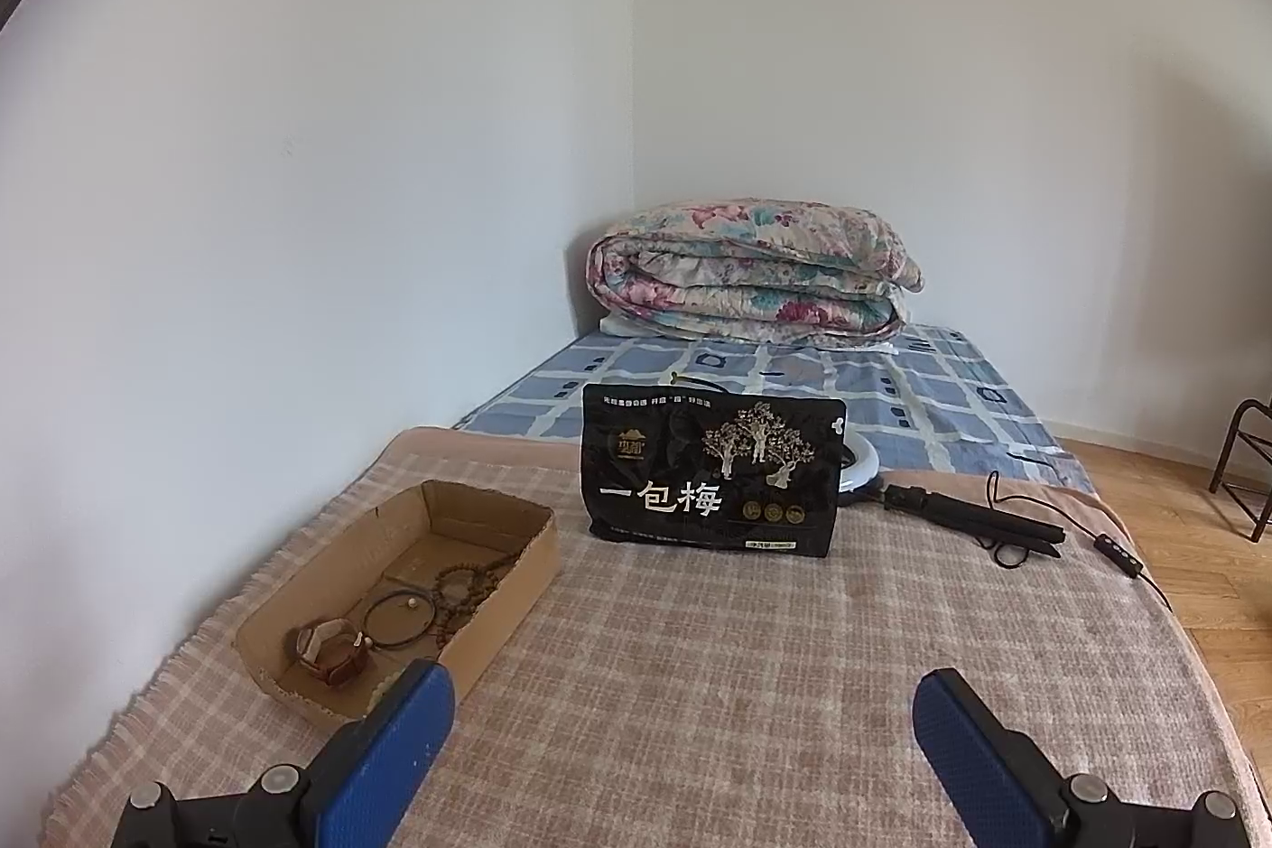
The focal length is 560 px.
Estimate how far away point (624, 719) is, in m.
0.36
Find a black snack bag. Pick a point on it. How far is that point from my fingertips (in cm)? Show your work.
Where the fingertips would meet: pixel (683, 655), depth ~ 12.9 cm
Black snack bag: pixel (691, 467), depth ~ 50.2 cm
Ahead = object depth - fingertip depth = 50.2 - 12.9 = 37.3 cm
Right of the fingertips ~ 1.0 cm
Down from the fingertips ~ -6.8 cm
Distance = sqrt(ahead**2 + right**2 + down**2) = sqrt(37.3**2 + 1.0**2 + (-6.8)**2) = 37.9 cm
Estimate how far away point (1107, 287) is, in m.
1.29
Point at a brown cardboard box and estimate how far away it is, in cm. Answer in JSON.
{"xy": [430, 528], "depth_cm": 53.1}
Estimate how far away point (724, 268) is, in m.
1.15
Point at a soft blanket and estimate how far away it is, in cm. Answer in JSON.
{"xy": [756, 272], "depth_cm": 114.2}
